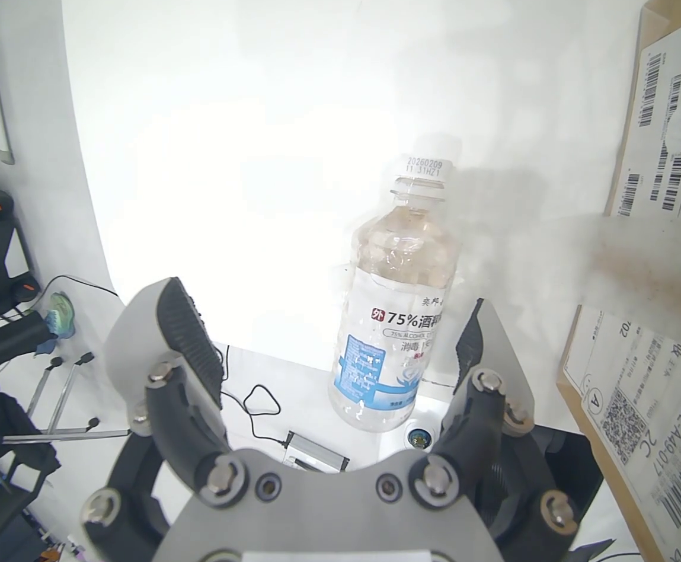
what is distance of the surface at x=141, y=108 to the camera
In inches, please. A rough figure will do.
~9in
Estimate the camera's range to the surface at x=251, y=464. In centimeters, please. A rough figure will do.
~6cm
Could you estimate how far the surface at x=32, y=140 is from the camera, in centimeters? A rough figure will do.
~107cm
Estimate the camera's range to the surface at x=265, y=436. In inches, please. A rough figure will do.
~49in
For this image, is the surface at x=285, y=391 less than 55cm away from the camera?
no
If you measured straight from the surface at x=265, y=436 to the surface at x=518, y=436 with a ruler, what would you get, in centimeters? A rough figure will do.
~139cm
